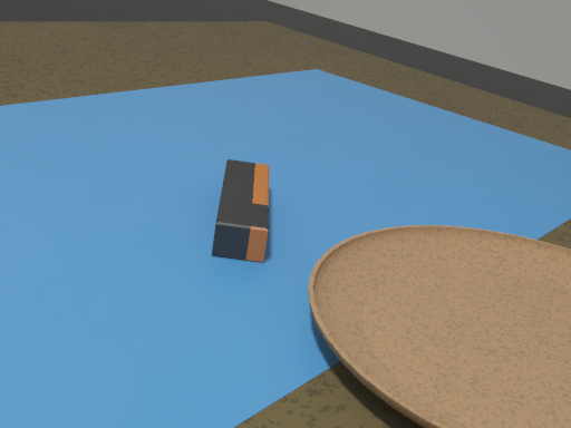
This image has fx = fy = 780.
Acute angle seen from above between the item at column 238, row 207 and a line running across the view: 89°
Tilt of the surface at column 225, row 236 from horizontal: 90°
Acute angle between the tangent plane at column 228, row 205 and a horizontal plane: 0°
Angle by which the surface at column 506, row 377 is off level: 0°
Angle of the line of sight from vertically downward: 68°
